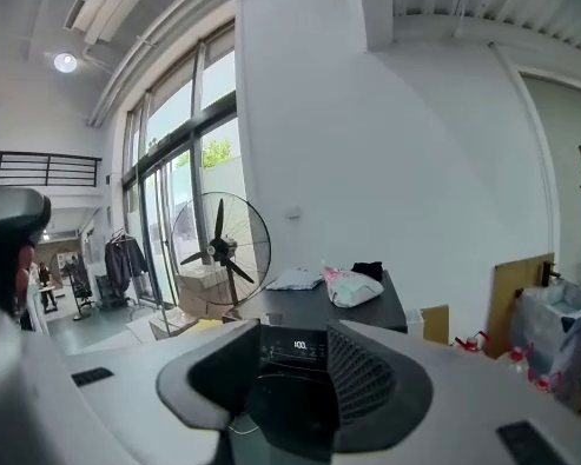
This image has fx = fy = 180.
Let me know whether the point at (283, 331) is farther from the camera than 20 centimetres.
yes
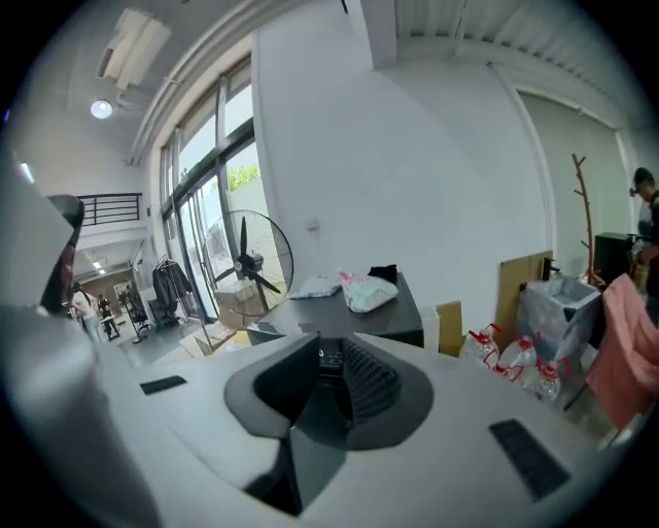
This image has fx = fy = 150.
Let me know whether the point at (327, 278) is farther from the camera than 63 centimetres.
yes
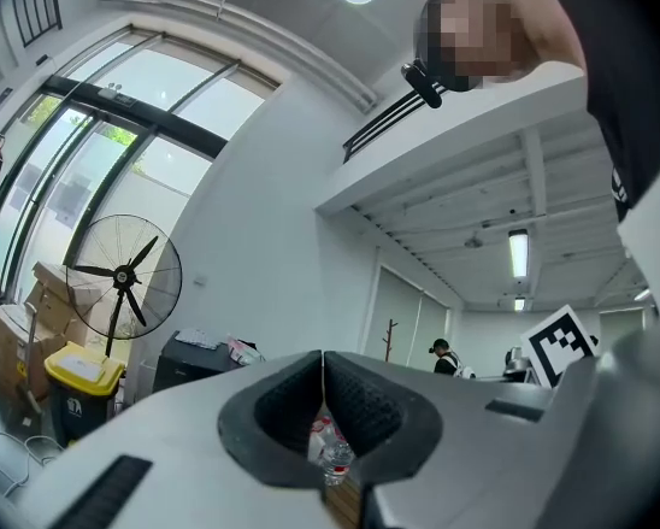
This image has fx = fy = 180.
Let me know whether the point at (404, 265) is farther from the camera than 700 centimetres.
no
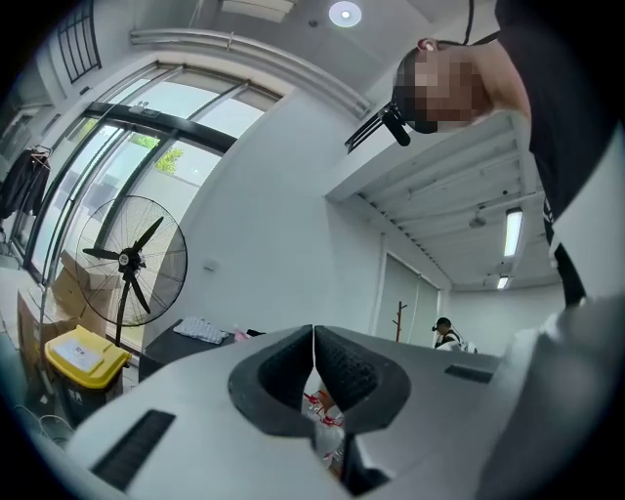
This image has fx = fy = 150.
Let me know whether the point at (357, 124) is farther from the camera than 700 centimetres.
no
